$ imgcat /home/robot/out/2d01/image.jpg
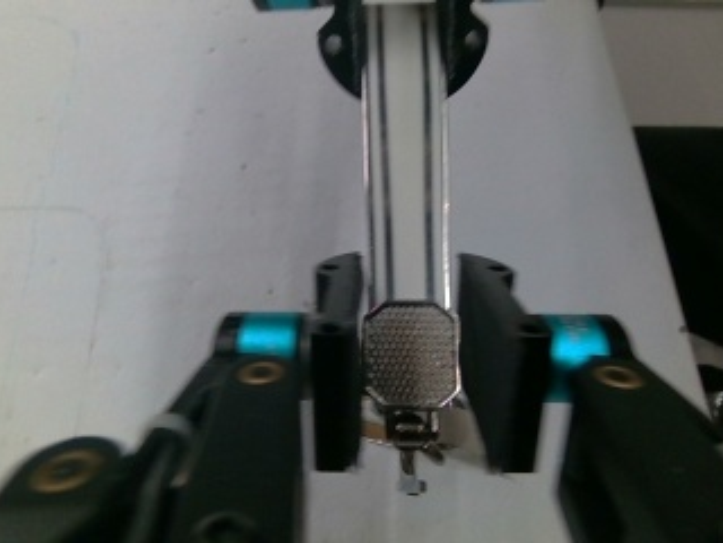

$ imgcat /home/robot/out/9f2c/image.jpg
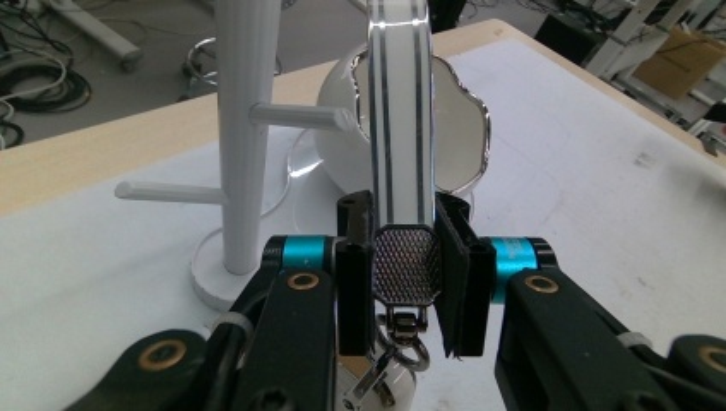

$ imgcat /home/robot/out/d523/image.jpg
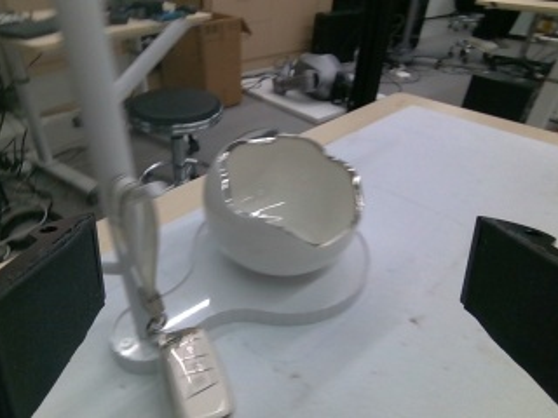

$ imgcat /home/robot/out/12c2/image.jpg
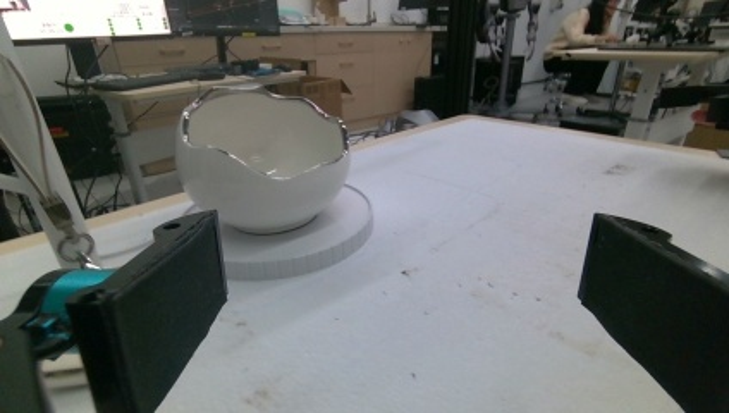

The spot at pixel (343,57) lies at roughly 2.796m from the camera.
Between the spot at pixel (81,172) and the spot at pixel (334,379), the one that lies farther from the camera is the spot at pixel (81,172).
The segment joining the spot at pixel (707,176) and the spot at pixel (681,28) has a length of 2.518m.
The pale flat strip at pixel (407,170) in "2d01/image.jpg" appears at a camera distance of 0.087m.
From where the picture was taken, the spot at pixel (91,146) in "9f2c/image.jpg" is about 0.295m away.
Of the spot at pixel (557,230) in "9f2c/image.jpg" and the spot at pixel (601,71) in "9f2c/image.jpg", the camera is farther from the spot at pixel (601,71) in "9f2c/image.jpg".
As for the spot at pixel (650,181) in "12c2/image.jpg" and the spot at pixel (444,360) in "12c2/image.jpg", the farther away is the spot at pixel (650,181) in "12c2/image.jpg".
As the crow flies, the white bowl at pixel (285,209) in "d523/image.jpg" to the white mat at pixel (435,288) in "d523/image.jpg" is 0.154m.
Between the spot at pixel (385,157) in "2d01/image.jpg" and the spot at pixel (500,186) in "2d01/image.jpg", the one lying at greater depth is the spot at pixel (500,186) in "2d01/image.jpg".
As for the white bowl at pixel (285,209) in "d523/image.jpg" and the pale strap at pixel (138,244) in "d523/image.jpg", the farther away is the white bowl.
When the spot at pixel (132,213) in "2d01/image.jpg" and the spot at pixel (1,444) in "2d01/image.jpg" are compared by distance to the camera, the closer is the spot at pixel (1,444) in "2d01/image.jpg".
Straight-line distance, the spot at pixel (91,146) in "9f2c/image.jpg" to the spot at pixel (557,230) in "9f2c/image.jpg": 0.417m.
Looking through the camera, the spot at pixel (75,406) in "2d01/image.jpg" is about 0.210m away.
